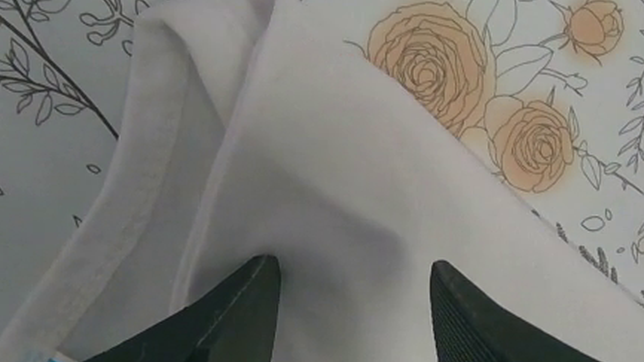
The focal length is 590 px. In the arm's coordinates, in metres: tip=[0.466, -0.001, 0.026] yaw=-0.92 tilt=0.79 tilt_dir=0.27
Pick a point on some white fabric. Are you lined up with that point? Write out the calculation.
White fabric: at (268, 143)
Going straight down, the gripper lands at: (338, 264)
Offset right in the image ≈ -0.019 m
Offset up in the image ≈ 0.033 m
Image right, in the arm's axes = (cos(yaw), sin(yaw)) = (cos(-0.92), sin(-0.92)) = (0.606, -0.796)
Image up, in the arm's axes = (-sin(yaw), cos(yaw)) = (0.796, 0.606)
Move = offset right × image right + offset up × image up = -0.019 × (0.606, -0.796) + 0.033 × (0.796, 0.606) = (0.015, 0.035) m
New position = tip + move = (0.466, -0.001) + (0.015, 0.035) = (0.481, 0.034) m
Distance to move = √(0.015² + 0.035²) = 0.038 m
Lined up (within 0.02 m)? 0.038 ≥ 0.02, so no
